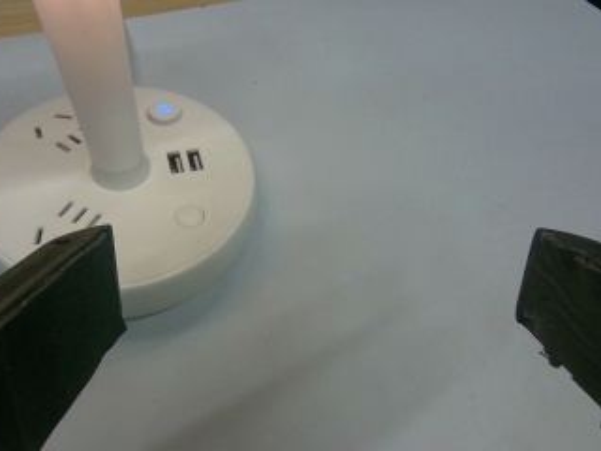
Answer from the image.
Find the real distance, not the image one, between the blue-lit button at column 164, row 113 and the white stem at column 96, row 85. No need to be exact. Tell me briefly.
0.06 meters or so.
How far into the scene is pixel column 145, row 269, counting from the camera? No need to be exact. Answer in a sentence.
I'd estimate 0.15 meters.
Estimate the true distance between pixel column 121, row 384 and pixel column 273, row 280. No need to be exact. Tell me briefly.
~0.08 meters
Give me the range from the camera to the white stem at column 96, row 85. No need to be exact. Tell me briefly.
0.13 meters or so.
